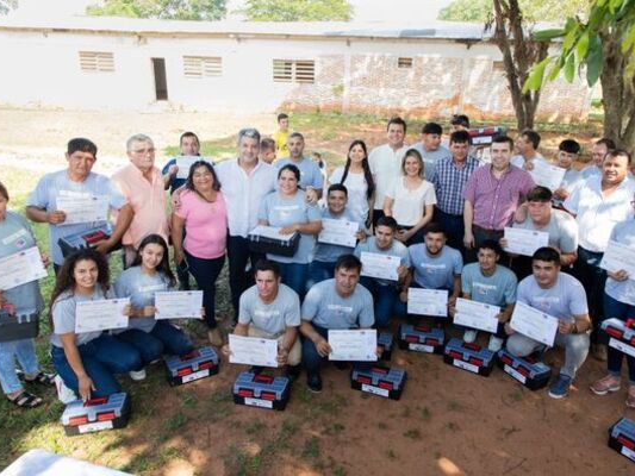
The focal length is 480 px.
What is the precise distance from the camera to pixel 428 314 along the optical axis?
479 centimetres

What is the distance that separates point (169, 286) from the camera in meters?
4.45

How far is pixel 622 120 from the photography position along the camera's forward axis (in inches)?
401

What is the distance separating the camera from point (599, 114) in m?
19.0

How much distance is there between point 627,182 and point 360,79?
15.1 metres

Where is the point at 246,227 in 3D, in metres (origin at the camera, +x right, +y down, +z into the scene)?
(-0.71, -0.10, 4.73)

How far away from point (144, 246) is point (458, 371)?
3.15 metres

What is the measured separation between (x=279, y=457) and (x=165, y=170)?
12.1 feet

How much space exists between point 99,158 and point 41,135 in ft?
14.5

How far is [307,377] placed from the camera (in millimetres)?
4331

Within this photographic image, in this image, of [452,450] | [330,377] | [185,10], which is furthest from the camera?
[185,10]

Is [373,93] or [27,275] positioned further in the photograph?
[373,93]

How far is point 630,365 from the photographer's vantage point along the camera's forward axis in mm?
4032

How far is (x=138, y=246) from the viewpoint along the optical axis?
444cm

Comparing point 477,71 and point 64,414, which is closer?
point 64,414

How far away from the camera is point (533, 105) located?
396 inches

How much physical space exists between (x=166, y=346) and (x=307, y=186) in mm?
2467

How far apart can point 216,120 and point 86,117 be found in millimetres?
4888

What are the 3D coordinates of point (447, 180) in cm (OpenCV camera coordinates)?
(145, -64, 528)

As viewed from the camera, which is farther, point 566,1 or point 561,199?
point 566,1

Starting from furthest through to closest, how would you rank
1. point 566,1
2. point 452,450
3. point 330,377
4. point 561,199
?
1. point 566,1
2. point 561,199
3. point 330,377
4. point 452,450

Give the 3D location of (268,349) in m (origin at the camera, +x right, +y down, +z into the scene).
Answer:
(-0.41, 0.94, 4.01)

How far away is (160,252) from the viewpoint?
4211 mm
